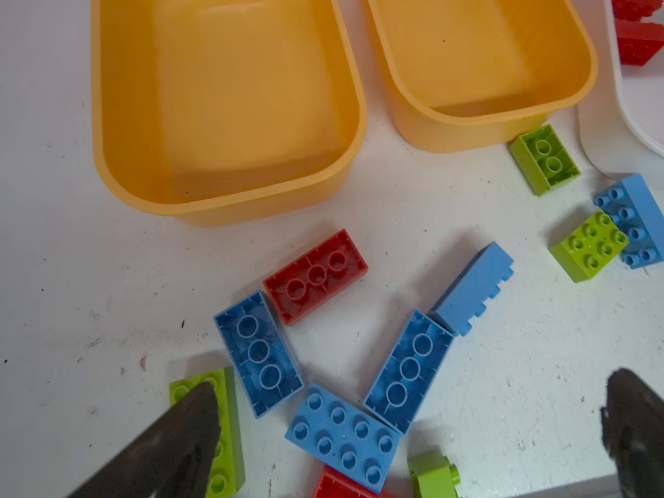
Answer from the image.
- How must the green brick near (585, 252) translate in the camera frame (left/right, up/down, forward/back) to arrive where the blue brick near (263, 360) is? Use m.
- 0.228 metres to the left, 0.058 metres down and 0.047 metres back
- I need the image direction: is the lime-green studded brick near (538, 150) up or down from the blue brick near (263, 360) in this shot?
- up
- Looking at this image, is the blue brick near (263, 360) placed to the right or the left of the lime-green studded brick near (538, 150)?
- left
